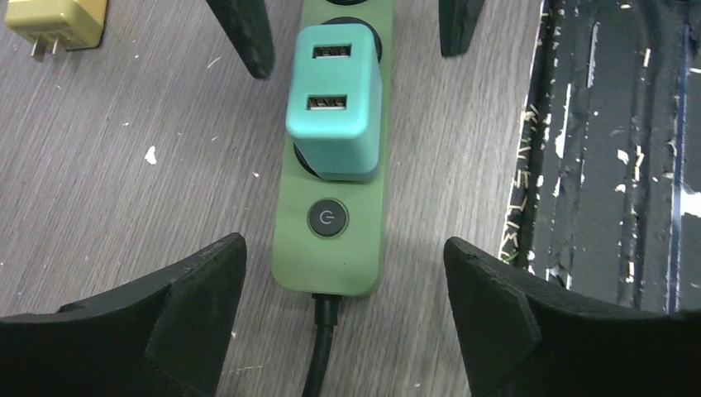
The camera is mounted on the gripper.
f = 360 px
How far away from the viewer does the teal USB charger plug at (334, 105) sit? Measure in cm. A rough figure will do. I'd estimate 11cm.
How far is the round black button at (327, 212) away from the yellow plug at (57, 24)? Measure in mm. I'd say 195mm.
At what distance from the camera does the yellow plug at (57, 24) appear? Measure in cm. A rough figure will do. About 20cm.
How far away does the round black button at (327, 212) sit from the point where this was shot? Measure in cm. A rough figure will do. Maybe 15cm.
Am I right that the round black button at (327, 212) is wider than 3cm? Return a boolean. false
